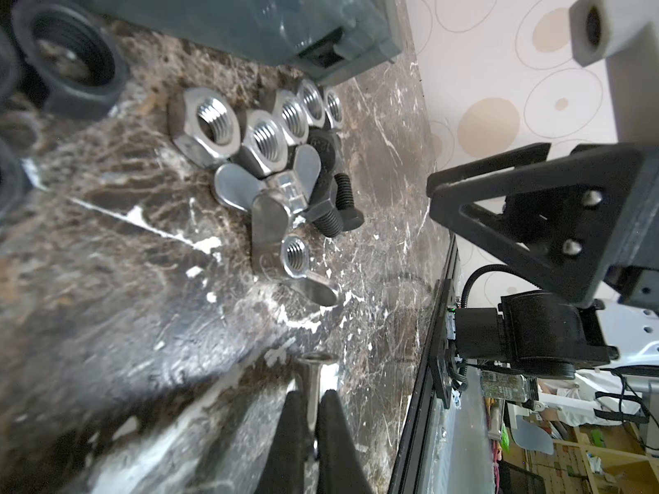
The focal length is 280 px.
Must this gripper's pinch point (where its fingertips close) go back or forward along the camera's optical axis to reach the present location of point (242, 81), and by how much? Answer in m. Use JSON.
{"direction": "forward", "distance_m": 0.025}

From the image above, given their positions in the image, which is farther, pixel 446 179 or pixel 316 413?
pixel 446 179

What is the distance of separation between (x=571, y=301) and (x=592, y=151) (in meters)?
0.06

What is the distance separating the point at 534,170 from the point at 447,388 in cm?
27.9

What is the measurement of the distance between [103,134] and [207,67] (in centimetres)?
5.1

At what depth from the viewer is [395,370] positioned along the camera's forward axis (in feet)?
0.77

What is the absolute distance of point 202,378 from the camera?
0.283 ft

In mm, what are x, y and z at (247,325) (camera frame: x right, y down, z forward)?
(-32, 28, 105)

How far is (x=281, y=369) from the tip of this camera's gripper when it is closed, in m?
0.03

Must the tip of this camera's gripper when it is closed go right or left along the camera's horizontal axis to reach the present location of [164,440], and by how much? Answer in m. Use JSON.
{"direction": "left", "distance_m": 0.038}

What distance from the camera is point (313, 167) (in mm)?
130

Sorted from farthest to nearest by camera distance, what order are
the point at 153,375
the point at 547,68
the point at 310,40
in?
the point at 547,68, the point at 310,40, the point at 153,375

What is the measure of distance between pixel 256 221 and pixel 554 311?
35.0cm

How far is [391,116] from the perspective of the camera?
12.80 inches

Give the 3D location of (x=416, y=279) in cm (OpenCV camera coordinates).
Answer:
(9.8, 3.4, 32.7)

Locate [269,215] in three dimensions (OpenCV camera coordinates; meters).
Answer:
(-0.022, -0.011, 0.099)

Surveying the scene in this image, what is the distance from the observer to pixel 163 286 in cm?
7.9

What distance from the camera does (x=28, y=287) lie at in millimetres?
54

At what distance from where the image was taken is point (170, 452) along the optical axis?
7.5 cm

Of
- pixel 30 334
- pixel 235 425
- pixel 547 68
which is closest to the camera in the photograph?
pixel 30 334

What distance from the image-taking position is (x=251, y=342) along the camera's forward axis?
0.11m

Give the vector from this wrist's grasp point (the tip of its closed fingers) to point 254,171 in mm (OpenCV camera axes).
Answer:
(-22, -78, 13)

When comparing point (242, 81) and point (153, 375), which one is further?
point (242, 81)

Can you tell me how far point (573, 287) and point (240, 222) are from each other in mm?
152

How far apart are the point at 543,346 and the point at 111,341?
37.9 centimetres

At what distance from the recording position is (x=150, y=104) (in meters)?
0.08
